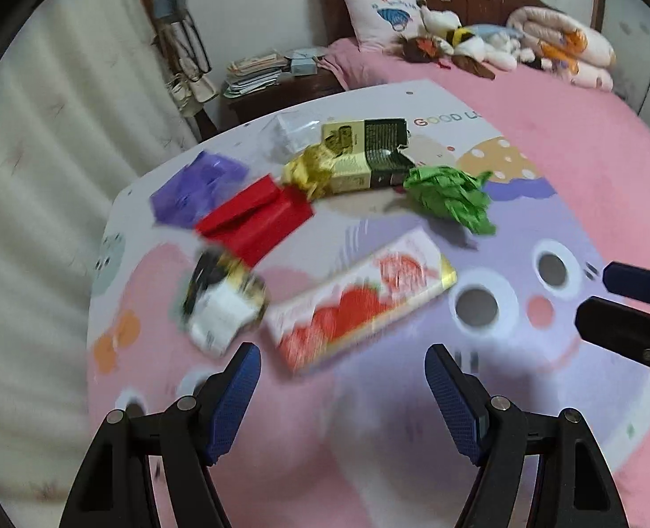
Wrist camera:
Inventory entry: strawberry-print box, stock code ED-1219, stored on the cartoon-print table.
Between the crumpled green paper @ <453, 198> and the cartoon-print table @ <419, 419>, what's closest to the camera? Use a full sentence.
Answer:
In the depth comparison of the crumpled green paper @ <453, 198> and the cartoon-print table @ <419, 419>, the closer one is the cartoon-print table.
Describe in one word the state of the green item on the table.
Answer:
Crumpled
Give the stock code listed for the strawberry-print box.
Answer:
The stock code listed for the strawberry-print box is ED-1219.
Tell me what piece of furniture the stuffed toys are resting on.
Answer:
The stuffed toys are on the bed with the pink cover.
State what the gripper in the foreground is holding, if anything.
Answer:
Nothing
